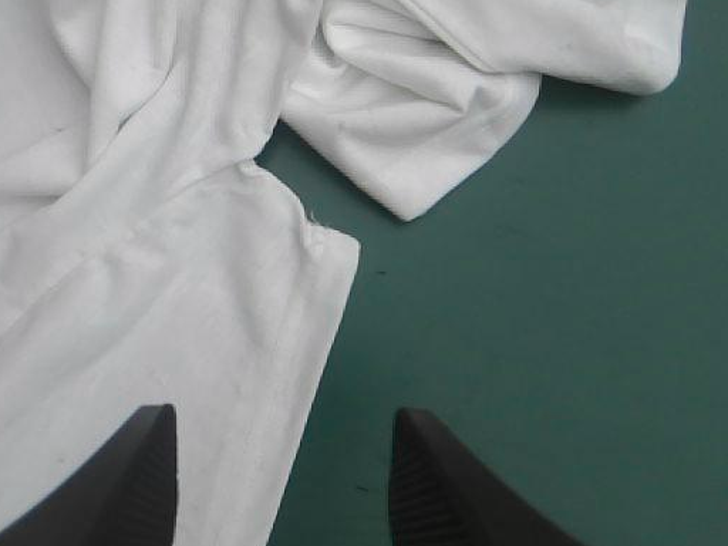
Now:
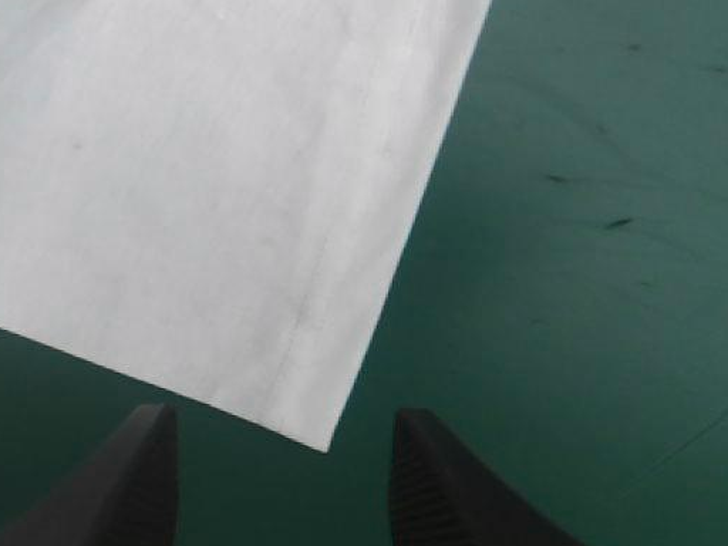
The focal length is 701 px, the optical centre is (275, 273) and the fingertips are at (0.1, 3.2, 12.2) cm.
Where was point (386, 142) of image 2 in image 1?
[260, 464]
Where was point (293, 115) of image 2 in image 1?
[204, 444]
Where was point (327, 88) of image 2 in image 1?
[226, 428]
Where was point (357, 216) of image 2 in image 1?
[242, 510]
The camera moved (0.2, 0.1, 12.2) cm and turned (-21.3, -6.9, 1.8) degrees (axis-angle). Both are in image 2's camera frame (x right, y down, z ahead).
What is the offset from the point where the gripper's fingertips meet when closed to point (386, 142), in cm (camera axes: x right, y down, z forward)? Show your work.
In image 1: (260, 464)
Lens distortion: small
Corrected for the turn = (260, 464) rotated by (21.3, 6.9, -1.8) degrees = (347, 198)
Disparity in y = 198 − 142 = 56 px
Pixels from centre = 198 − 273 = -75 px
Depth = (focal length × move down − pixels from centre × move ahead) ÷ disparity = (701 × 0.1 − (-75) × 12.2) ÷ 56 = (70.1 − (-915)) ÷ 56 = 985.1 ÷ 56 = 17.6 cm
Right of the camera = (x − centre x) × depth ÷ focal length = (386 − 275) × 17.6 ÷ 701 = 2.8 cm
Down from the camera = (y − centre y) × depth ÷ focal length = (142 − 273) × 17.6 ÷ 701 = -3.3 cm
From the fingertips = (right, down, depth) − fingertips = (2.8, -3.3, 17.6) − (0.1, 3.2, 12.2) = (2.7, -6.5, 5.4) cm
If I closed now, would that point be between the fingertips? no
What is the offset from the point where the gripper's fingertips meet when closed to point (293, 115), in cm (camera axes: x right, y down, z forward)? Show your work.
In image 1: (204, 444)
Lens distortion: small
Corrected for the turn = (204, 444) rotated by (21.3, 6.9, -1.8) degrees = (291, 180)
Disparity in y = 180 − 115 = 65 px
Pixels from centre = 180 − 273 = -93 px
Depth = (focal length × move down − pixels from centre × move ahead) ÷ disparity = (701 × 0.1 − (-93) × 12.2) ÷ 65 = (70.1 − (-1134.6)) ÷ 65 = 1204.7 ÷ 65 = 18.5 cm
Right of the camera = (x − centre x) × depth ÷ focal length = (293 − 275) × 18.5 ÷ 701 = 0.5 cm
Down from the camera = (y − centre y) × depth ÷ focal length = (115 − 273) × 18.5 ÷ 701 = -4.2 cm
From the fingertips = (right, down, depth) − fingertips = (0.5, -4.2, 18.5) − (0.1, 3.2, 12.2) = (0.4, -7.4, 6.3) cm
If I closed now, would that point be between the fingertips? no
